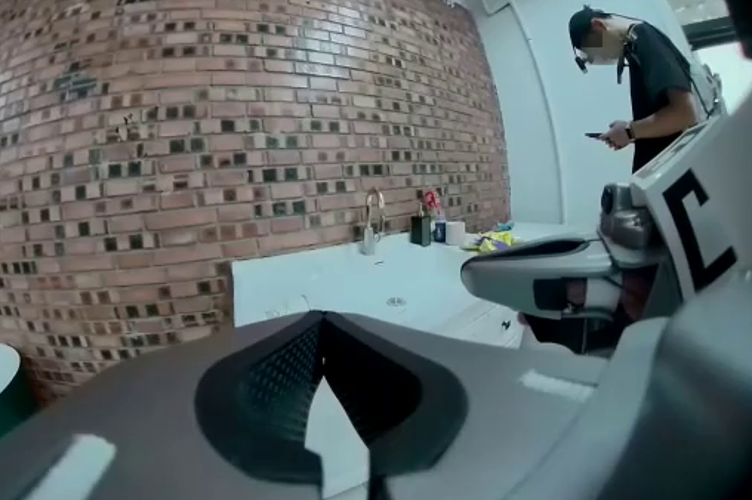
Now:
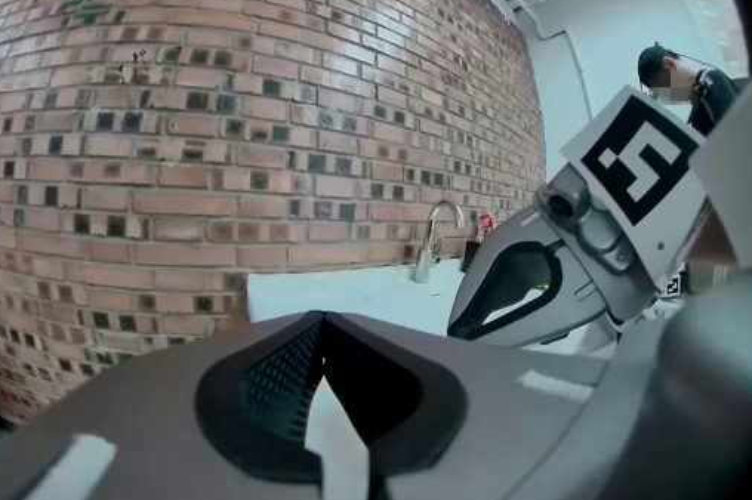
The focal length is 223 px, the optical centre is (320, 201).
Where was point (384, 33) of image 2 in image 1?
[314, 56]
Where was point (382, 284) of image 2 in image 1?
[334, 258]
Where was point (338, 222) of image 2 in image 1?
[293, 216]
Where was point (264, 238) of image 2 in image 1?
[239, 235]
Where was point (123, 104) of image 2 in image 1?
[125, 156]
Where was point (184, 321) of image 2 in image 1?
[192, 302]
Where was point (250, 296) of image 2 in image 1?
[235, 278]
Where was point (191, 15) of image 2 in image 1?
[159, 79]
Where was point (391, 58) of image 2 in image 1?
[322, 77]
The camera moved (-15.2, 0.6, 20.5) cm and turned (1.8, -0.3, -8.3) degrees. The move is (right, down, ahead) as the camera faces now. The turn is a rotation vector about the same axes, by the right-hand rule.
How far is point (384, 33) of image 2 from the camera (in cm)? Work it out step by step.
In image 1: (314, 56)
Lens distortion: too large to triangulate
Depth ≈ 64.9 cm
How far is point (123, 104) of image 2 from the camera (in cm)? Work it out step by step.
In image 1: (125, 156)
Lens distortion: too large to triangulate
Depth ≈ 39.9 cm
